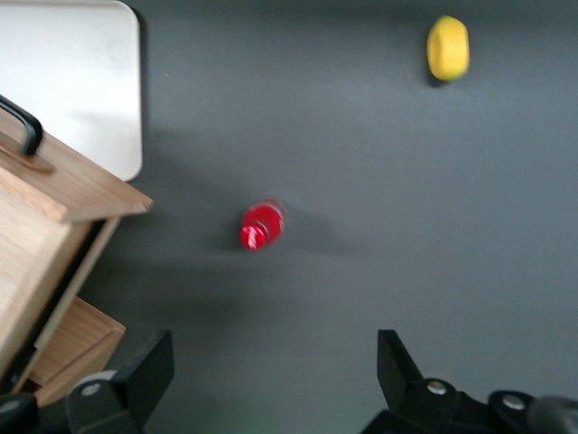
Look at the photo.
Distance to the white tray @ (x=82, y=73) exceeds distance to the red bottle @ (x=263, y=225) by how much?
Measured from the camera, the white tray @ (x=82, y=73) sits behind the red bottle @ (x=263, y=225) by 149 millimetres.
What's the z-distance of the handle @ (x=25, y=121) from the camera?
The handle @ (x=25, y=121) appears at a camera distance of 296 millimetres.
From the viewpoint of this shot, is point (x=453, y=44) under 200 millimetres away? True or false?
false
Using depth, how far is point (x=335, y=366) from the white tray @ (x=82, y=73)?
The vector from point (x=335, y=366) to the white tray @ (x=82, y=73) has a length of 639 millimetres.
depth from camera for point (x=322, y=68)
In this image, the depth of point (x=322, y=68) is roughly 534 millimetres.
